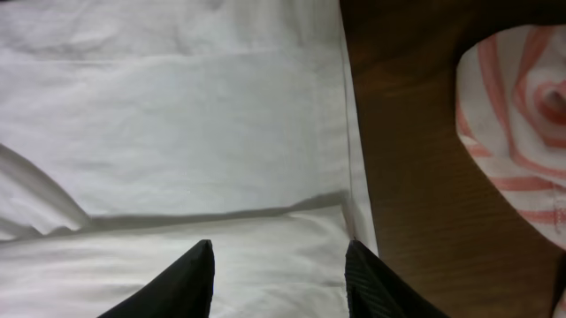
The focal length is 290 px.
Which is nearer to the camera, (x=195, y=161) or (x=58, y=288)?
(x=195, y=161)

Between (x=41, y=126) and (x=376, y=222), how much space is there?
254 millimetres

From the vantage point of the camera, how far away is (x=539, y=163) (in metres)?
0.134

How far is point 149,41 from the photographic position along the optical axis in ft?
0.607

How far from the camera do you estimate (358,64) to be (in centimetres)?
17.2

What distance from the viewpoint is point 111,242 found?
232 mm

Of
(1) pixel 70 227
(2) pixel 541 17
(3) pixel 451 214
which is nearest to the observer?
(2) pixel 541 17

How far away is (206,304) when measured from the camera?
0.087 meters

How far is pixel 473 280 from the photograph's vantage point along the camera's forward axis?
0.200 meters

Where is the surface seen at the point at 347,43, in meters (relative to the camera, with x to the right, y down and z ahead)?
(0.040, -0.068, 0.170)

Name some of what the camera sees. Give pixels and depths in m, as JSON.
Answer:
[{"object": "red-and-white striped shirt", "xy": [522, 132], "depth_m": 0.132}, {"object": "clothes", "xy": [177, 132], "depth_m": 0.199}]

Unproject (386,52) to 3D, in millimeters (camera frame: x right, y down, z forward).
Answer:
(63, -62, 169)

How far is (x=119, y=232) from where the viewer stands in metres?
0.229

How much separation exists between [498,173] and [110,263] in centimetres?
29.4

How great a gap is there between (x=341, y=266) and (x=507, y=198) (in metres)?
0.115

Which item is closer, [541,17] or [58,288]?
[541,17]

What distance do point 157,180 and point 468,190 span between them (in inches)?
8.41

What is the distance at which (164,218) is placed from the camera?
220 millimetres
